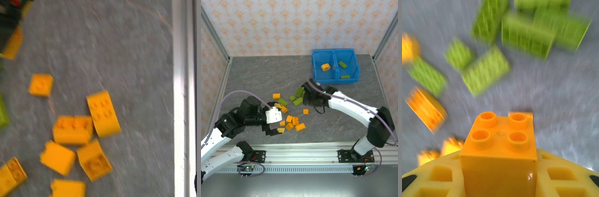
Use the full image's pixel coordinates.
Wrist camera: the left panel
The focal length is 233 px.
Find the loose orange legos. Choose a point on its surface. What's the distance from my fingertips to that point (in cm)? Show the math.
Where the fingertips would meet: at (84, 168), depth ≈ 9.4 cm
Loose orange legos: at (72, 130), depth ≈ 30.4 cm
Forward = object depth - fingertip depth = 30.4 - 9.4 = 21.0 cm
Right of the fingertips ≈ -1.3 cm
Down from the fingertips ≈ 2.8 cm
Straight-line distance = √(forward² + right² + down²) = √(21.0² + (-1.3)² + 2.8²) = 21.2 cm
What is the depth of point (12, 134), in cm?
35.7
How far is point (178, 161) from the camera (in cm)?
29.0
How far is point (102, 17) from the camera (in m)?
0.406
